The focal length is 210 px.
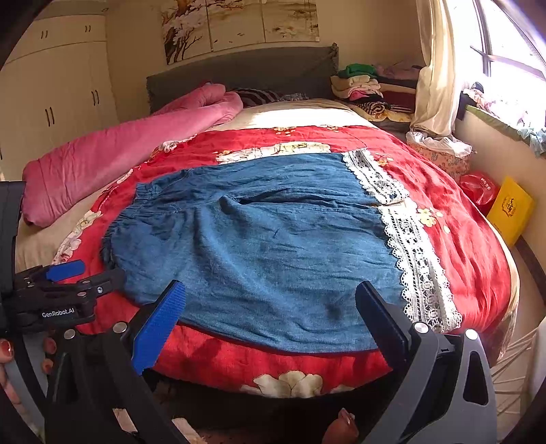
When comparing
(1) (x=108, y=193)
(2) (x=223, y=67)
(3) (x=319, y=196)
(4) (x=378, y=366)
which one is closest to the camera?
(4) (x=378, y=366)

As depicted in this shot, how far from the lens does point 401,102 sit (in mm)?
1309

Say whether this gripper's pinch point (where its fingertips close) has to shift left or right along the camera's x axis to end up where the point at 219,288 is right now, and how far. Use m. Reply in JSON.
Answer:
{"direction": "left", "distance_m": 0.055}

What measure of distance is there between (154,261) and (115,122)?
3.279 meters

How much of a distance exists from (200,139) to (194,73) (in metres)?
1.831

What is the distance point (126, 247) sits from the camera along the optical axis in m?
0.246

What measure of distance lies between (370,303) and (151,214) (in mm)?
353

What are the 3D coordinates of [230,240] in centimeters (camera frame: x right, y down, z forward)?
(-5.1, 2.0, 26.2)

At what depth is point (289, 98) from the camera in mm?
1718

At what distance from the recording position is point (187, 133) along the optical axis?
0.838m

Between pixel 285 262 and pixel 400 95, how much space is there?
1913mm

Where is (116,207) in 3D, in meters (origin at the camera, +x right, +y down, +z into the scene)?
(-0.372, -0.042, 0.402)

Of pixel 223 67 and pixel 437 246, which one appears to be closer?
pixel 437 246

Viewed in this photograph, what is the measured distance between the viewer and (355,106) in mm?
1444

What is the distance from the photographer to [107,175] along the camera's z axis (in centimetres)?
57.6

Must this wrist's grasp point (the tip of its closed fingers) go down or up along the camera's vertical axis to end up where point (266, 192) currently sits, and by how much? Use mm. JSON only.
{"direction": "up", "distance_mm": 84}

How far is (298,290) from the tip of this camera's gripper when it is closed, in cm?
8.3

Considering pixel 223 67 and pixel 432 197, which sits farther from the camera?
pixel 223 67

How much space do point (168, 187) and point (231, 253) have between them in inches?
10.08

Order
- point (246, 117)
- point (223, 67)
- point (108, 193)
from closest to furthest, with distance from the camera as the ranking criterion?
1. point (108, 193)
2. point (246, 117)
3. point (223, 67)

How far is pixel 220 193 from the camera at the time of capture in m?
0.358

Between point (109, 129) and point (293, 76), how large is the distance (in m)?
1.833

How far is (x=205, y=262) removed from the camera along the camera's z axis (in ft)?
0.766

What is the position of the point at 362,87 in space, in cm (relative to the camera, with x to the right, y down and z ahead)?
(76.2, -114.6, 136.0)

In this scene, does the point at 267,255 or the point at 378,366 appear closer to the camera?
the point at 378,366

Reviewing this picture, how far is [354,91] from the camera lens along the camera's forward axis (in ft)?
4.551

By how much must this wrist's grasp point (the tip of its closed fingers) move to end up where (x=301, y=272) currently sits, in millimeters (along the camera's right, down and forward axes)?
(31, 14, 87)
